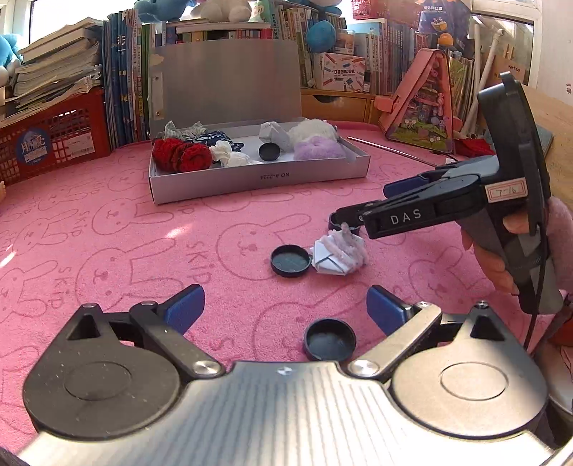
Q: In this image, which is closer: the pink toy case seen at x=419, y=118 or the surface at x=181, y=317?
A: The surface at x=181, y=317
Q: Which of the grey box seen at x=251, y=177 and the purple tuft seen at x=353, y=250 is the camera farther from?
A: The grey box
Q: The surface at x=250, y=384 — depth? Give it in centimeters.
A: About 5.4 cm
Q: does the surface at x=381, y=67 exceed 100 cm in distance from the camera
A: No
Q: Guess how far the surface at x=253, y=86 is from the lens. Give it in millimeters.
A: About 498 mm
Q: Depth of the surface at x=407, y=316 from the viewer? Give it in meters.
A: About 0.095 m
